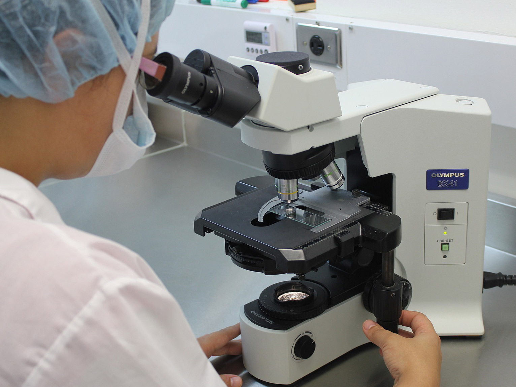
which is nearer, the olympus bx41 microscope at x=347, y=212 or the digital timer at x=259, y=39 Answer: olympus bx41 microscope
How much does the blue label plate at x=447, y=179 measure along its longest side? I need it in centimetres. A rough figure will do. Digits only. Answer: 6
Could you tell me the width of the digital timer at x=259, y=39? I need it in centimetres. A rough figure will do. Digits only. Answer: 6
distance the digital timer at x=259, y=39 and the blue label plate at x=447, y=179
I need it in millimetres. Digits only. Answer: 606
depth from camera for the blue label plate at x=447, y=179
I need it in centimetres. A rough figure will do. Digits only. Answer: 105
